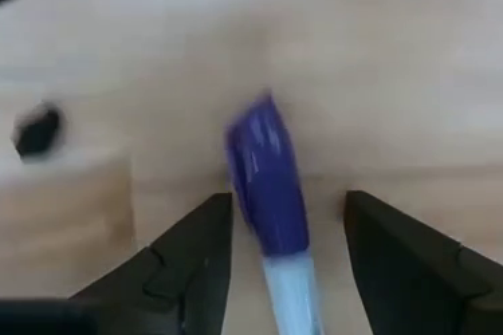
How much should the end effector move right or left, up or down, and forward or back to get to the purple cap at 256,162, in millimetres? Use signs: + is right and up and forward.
-9, 20, -15

